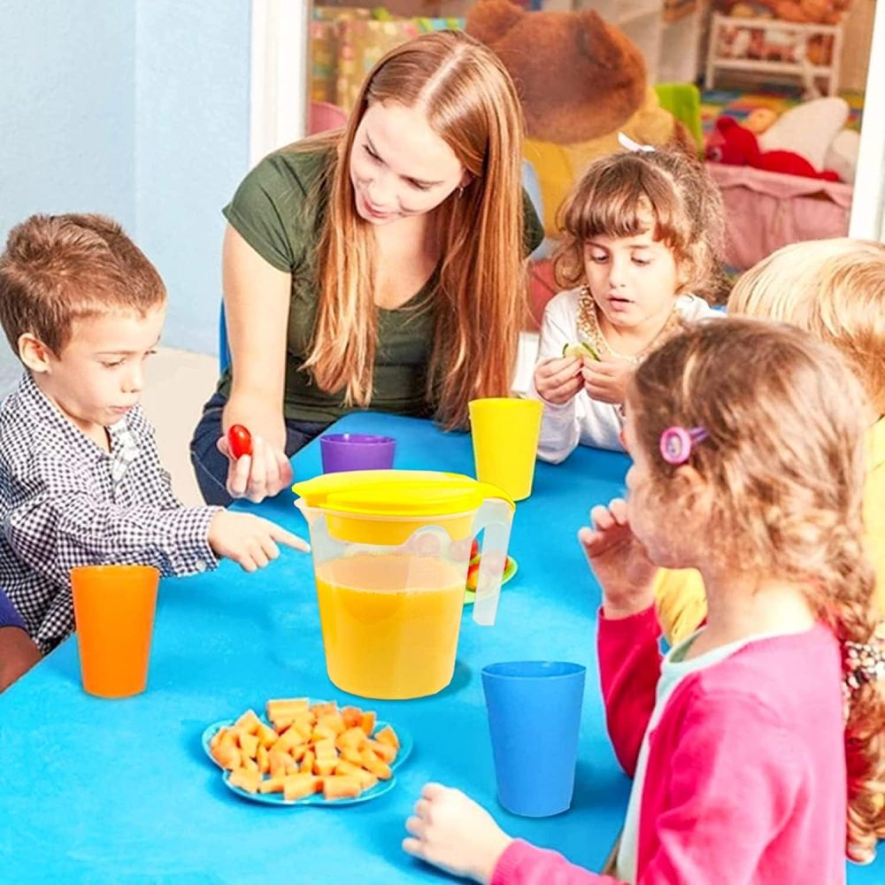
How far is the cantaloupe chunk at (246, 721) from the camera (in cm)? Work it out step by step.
Edge pixels: (236, 735), (259, 717)
Physical size ≈ 2.5 cm
Apparent size = √((259 - 236)² + (735 - 717)²) = 29 px
Focal length ≈ 2260 px
Distance = focal length · physical size / apparent size = 2260 · 2.5 / 29 = 194.8 cm
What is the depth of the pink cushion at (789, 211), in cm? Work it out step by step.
Edge pixels: (725, 218), (850, 218)
Physical size ≈ 30.6 cm
Apparent size = 850 - 725 = 125 px
Distance = focal length · physical size / apparent size = 2260 · 30.6 / 125 = 553.2 cm
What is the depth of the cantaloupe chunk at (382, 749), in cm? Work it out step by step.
Edge pixels: (368, 741), (399, 749)
Physical size ≈ 2.6 cm
Apparent size = √((399 - 368)² + (749 - 741)²) = 32 px
Distance = focal length · physical size / apparent size = 2260 · 2.6 / 32 = 183.6 cm
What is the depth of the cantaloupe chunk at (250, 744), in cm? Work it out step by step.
Edge pixels: (249, 733), (249, 758)
Physical size ≈ 2.0 cm
Apparent size = 758 - 733 = 25 px
Distance = focal length · physical size / apparent size = 2260 · 2.0 / 25 = 180.8 cm
